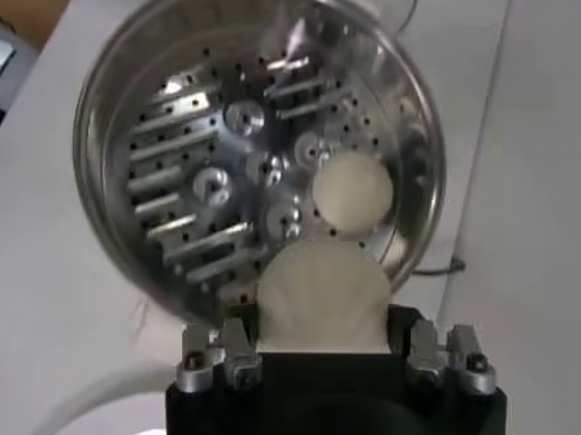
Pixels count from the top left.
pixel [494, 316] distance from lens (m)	0.584
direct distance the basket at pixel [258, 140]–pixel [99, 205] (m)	0.157
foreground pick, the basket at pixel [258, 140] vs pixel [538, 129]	basket at pixel [258, 140]
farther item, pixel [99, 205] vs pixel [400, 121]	pixel [400, 121]
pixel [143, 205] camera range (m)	0.372
